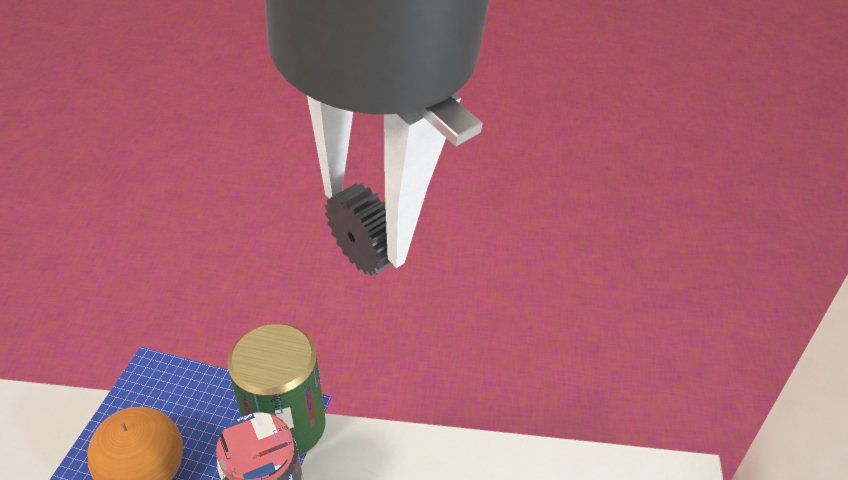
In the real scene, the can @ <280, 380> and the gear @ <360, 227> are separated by 29 centimeters, point to point.
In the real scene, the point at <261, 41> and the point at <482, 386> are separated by 141 centimeters, point to point.
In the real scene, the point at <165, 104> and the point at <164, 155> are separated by 23 centimeters, point to point.
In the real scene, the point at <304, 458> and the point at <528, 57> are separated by 191 centimeters, point to point.
